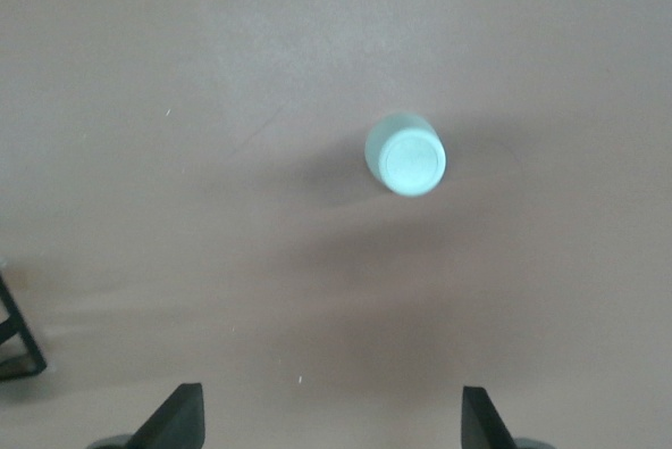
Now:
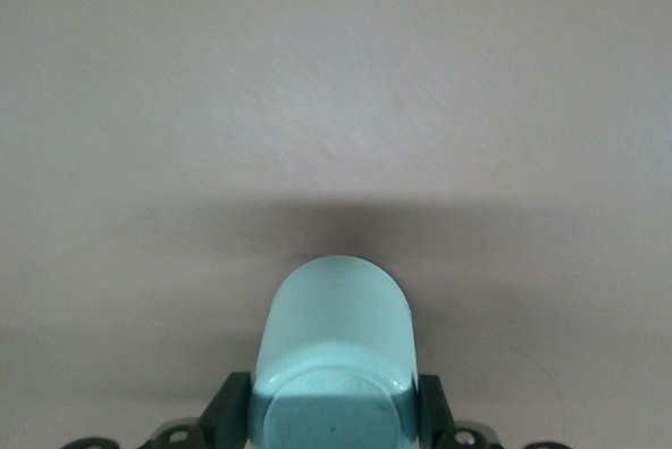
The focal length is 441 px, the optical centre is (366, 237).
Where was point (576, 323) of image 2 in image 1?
[516, 115]
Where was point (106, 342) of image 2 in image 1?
[277, 181]
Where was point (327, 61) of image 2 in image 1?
[355, 4]
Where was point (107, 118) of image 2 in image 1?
[253, 63]
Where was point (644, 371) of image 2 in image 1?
[560, 134]
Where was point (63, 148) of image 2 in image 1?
[235, 84]
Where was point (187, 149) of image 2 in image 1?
[295, 69]
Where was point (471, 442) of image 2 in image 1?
on the gripper
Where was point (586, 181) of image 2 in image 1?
[505, 34]
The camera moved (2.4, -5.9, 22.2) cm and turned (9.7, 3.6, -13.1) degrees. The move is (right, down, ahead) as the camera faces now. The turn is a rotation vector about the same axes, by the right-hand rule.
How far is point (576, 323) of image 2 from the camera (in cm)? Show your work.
Match in image 1: (516, 115)
Lens distortion: small
Corrected for the turn = (516, 115) rotated by (-9.7, -3.6, 13.1) degrees = (497, 226)
Parallax in y = 226 - 323 = -97 px
Pixels from centre = 226 - 237 = -11 px
Depth = (focal length · move down - pixels from centre · move ahead) / parallax = (441 · (-5.9) - (-11) · 22.2) / (-97) = (-2601.9 - (-244.2)) / (-97) = -2357.7 / (-97) = 24.3 cm
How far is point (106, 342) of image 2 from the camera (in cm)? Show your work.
Match in image 1: (277, 181)
Lens distortion: small
Corrected for the turn = (277, 181) rotated by (-9.7, -3.6, 13.1) degrees = (256, 233)
Parallax in x = 256 - 106 = 150 px
Pixels from centre = 256 - 366 = -110 px
Depth = (focal length · move right - pixels from centre · move ahead) / parallax = (441 · 2.4 - (-110) · 22.2) / 150 = (1058.4 - (-2442)) / 150 = 3500.4 / 150 = 23.3 cm
